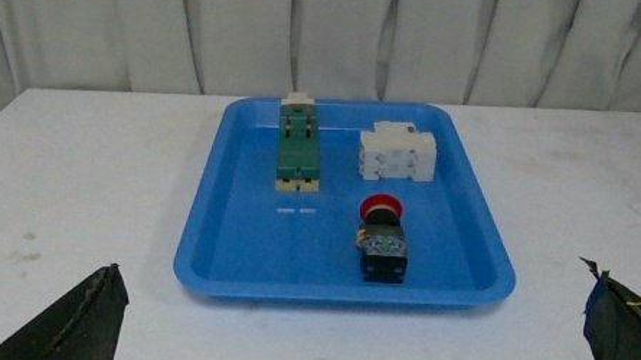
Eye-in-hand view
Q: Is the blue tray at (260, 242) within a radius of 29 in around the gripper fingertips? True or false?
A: true
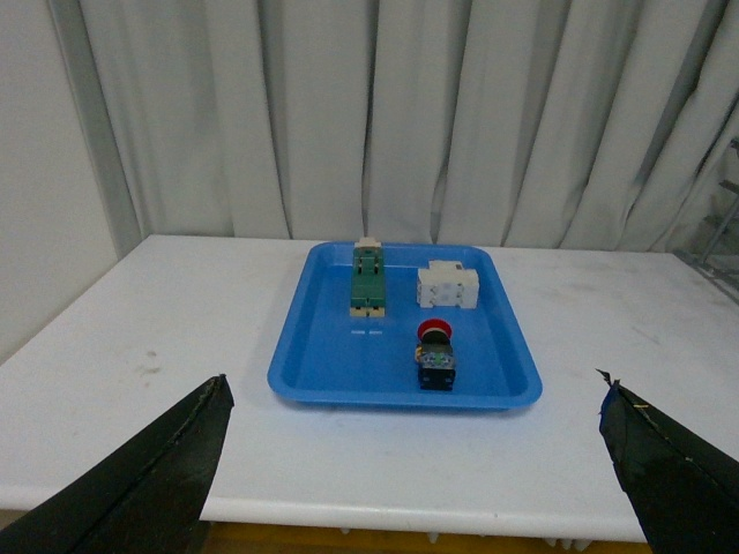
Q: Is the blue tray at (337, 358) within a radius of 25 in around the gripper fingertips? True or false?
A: true
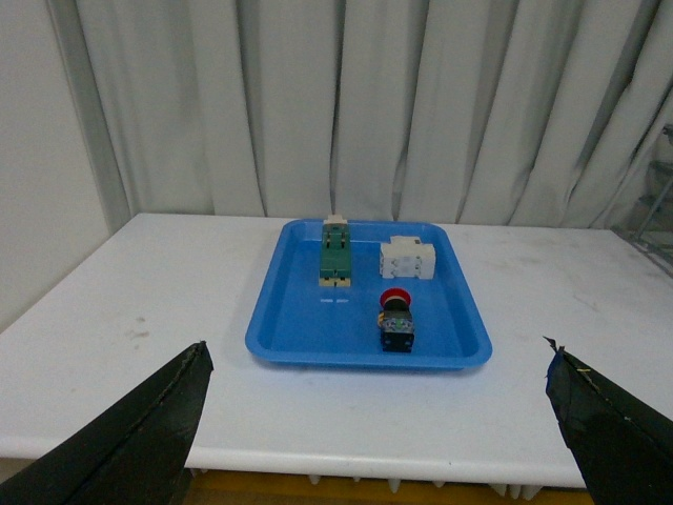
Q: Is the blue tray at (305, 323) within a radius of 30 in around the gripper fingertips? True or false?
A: true
